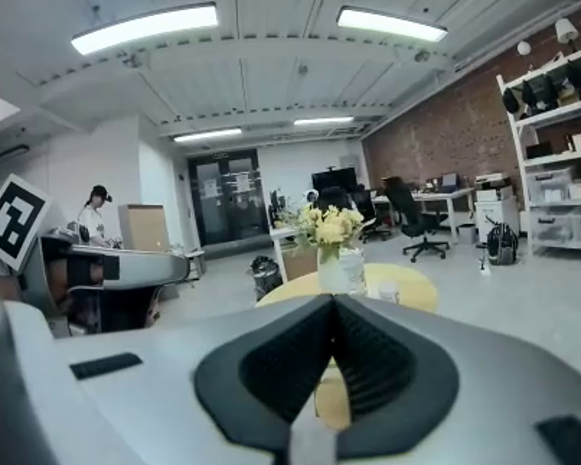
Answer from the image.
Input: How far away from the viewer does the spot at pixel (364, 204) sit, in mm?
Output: 4357 mm
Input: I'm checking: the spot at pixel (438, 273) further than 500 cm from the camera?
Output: No
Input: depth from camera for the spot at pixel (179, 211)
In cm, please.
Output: 453.3 cm
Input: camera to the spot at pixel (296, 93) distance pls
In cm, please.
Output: 325.1 cm
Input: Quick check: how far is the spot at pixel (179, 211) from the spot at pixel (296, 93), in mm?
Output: 3351 mm
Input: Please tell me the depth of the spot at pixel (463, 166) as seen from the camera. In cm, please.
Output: 265.4 cm
